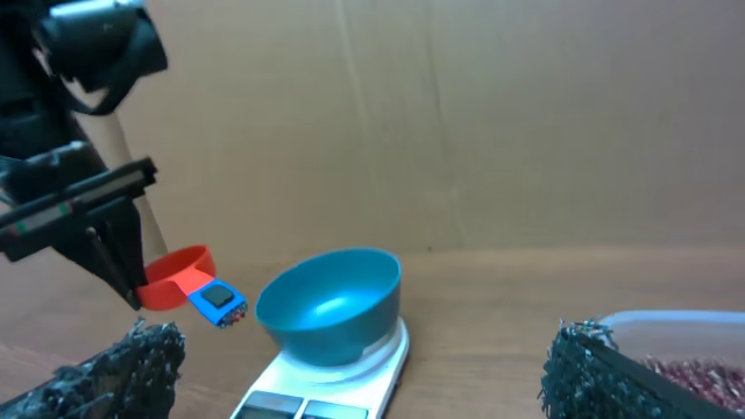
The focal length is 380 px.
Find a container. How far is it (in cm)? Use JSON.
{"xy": [682, 332], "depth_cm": 30.0}
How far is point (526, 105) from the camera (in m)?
0.54
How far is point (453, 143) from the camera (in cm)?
60.3
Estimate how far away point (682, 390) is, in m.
0.06
